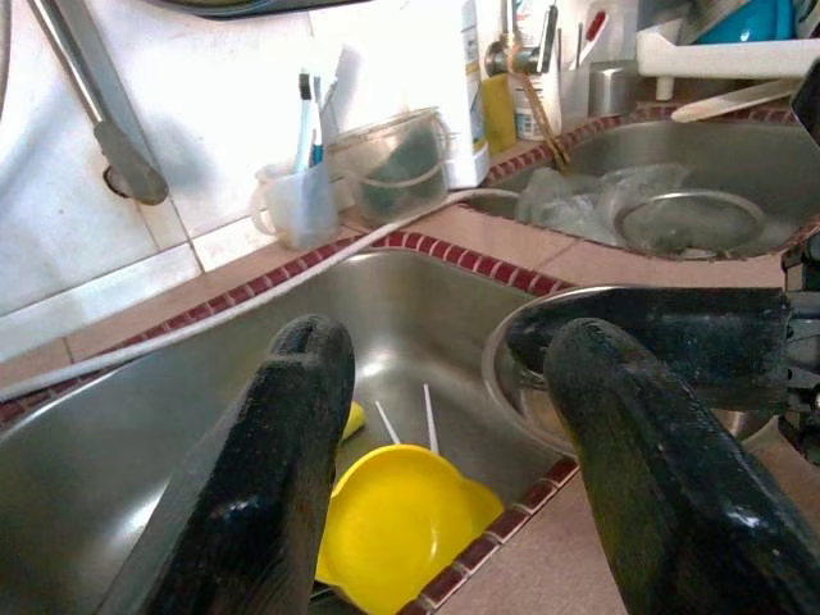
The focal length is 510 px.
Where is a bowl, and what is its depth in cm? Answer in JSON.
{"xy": [391, 525], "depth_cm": 36.5}
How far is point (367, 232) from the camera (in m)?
0.531
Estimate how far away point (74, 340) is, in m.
0.439
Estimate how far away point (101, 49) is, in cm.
40.9
